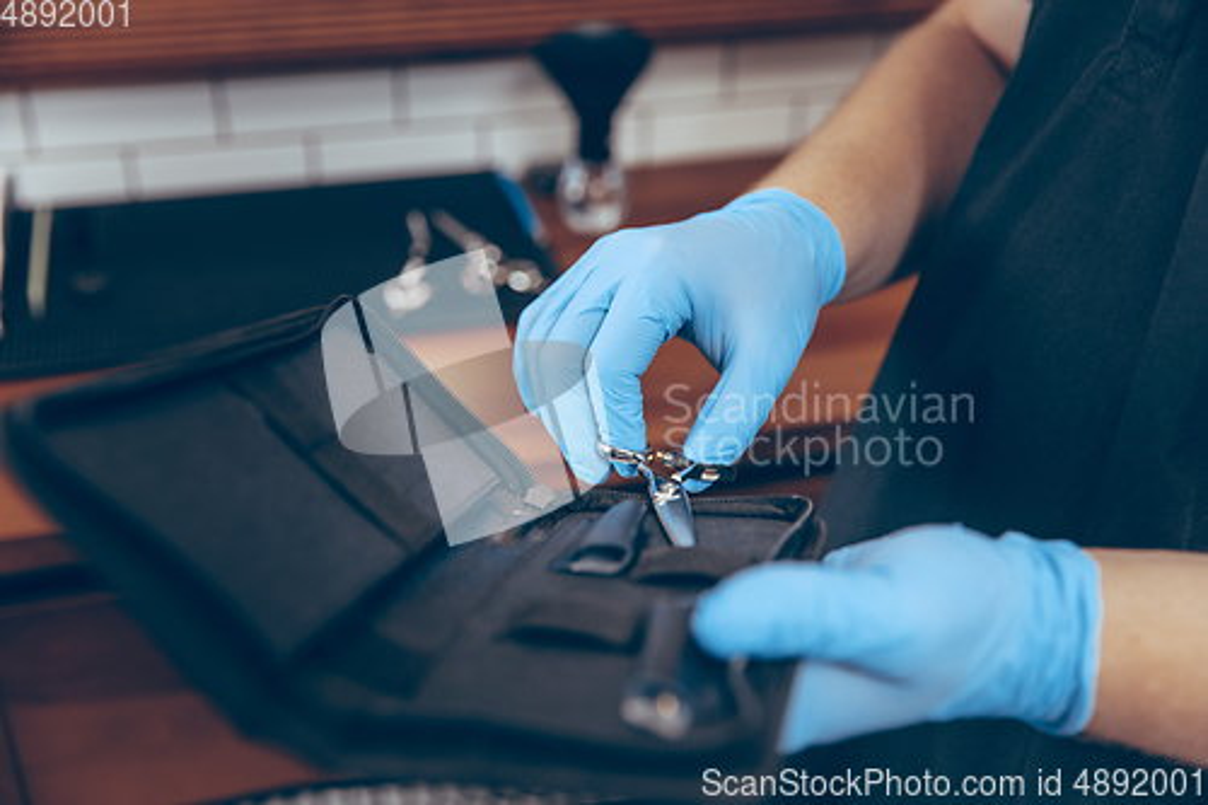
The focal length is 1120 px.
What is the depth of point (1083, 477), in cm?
61.7
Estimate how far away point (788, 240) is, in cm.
66.2
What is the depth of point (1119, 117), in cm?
61.1
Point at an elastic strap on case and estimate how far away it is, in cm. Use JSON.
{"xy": [576, 620], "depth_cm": 44.7}
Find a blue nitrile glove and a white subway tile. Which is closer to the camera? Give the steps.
Blue nitrile glove: at (921, 632), depth ≈ 46.9 cm
White subway tile: at (122, 114), depth ≈ 102.4 cm
Compare the depths: 46.9 < 102.4
Answer: blue nitrile glove
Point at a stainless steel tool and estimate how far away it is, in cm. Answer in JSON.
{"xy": [670, 487], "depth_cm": 56.5}
